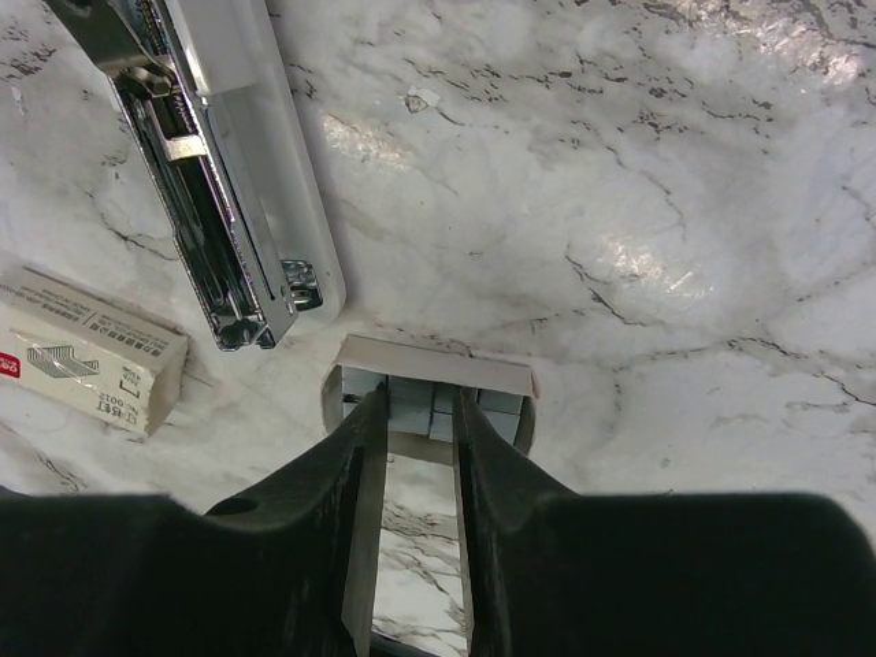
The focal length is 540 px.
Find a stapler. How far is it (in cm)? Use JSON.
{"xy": [233, 178], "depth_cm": 10.7}
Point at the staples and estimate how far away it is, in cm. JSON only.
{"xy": [418, 408], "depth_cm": 15.3}
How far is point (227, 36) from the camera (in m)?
0.102
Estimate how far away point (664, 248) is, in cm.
12.8
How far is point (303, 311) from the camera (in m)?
0.140
